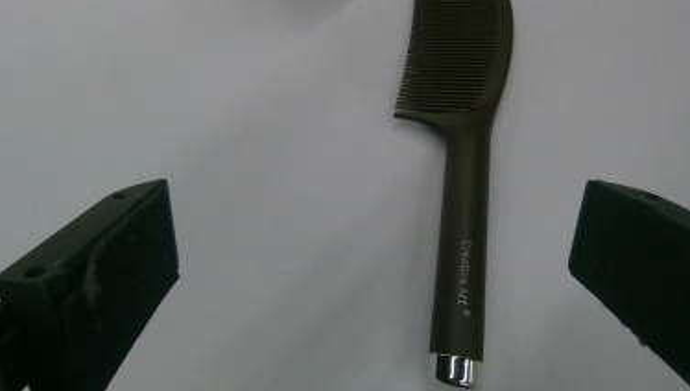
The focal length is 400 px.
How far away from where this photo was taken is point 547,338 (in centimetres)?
16.2

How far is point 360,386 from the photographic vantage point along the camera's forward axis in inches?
6.38

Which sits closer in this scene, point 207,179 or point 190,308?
point 190,308

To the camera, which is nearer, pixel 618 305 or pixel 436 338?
pixel 618 305

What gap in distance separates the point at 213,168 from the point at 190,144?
0.066 ft

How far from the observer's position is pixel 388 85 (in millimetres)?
208

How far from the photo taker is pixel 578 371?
0.157m

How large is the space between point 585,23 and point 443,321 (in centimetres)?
17.4

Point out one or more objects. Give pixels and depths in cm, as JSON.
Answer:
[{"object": "comb", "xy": [463, 207], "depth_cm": 16.8}]

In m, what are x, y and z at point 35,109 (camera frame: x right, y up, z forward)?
(-0.183, 0.051, 0.227)

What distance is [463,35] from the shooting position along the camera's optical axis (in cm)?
20.7

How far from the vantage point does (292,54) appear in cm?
22.2

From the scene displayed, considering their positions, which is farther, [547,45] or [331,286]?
[547,45]

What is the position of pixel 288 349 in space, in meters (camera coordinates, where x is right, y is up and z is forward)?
(-0.024, -0.065, 0.169)

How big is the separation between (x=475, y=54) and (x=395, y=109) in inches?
1.93

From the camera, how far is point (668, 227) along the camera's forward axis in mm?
74

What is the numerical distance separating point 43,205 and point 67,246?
182mm

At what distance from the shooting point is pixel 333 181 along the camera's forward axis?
0.193m
